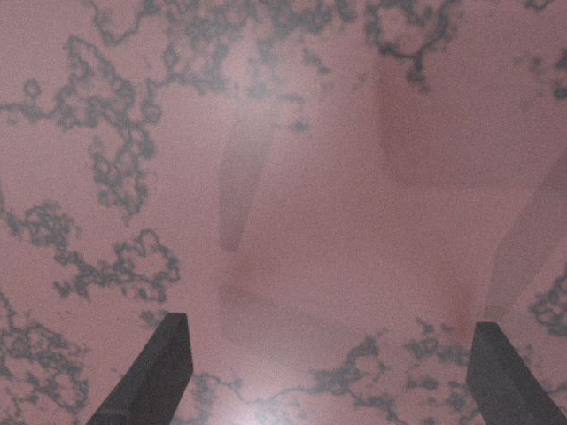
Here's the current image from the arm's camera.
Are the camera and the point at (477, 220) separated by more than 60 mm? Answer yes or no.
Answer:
Yes.
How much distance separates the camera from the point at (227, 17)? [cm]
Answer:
9.0 cm.
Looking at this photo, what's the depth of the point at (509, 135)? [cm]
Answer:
8.2 cm.
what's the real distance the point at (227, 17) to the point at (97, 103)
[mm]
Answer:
42 mm.
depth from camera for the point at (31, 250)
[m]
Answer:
0.123 m.
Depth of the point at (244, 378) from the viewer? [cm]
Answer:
11.9 cm.
